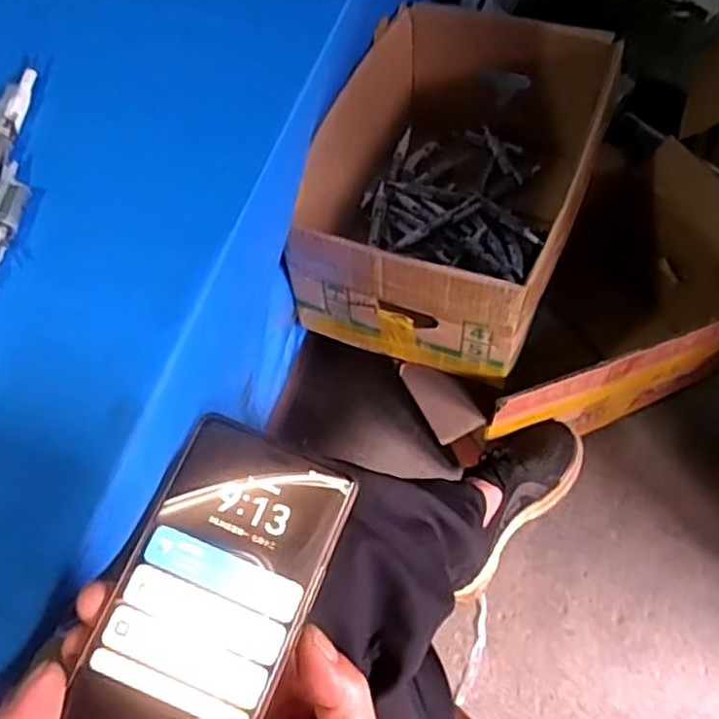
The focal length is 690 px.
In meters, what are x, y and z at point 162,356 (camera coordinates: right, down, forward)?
(-0.124, -0.002, 0.433)

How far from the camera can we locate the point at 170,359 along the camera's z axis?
433 mm

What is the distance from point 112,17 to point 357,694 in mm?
555

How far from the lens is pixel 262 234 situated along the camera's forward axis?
21.66 inches

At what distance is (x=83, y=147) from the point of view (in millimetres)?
526

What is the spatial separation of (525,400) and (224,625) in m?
0.60

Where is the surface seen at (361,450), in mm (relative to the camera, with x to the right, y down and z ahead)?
(4, 141, 1071)

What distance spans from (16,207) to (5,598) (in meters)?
0.26

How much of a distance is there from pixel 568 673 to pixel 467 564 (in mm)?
371

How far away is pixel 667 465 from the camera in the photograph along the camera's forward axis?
1044 millimetres

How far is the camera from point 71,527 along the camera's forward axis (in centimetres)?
38.9

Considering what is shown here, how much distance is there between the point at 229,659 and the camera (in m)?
0.28

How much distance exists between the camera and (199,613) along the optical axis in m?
0.28

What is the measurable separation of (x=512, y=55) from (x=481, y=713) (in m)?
0.89

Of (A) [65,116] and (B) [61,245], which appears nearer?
(B) [61,245]

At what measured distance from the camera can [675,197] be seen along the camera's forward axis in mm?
992

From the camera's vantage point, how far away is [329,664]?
0.912 ft

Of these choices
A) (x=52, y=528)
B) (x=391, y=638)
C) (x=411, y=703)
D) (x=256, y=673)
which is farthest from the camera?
(x=411, y=703)

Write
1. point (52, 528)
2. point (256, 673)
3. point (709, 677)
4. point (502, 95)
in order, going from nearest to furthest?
point (256, 673), point (52, 528), point (709, 677), point (502, 95)

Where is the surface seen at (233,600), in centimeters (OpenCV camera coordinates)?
(-5.2, 10.0, 28.3)

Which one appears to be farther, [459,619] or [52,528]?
[459,619]

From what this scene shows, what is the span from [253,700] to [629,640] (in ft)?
2.69

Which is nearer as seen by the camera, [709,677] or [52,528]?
[52,528]
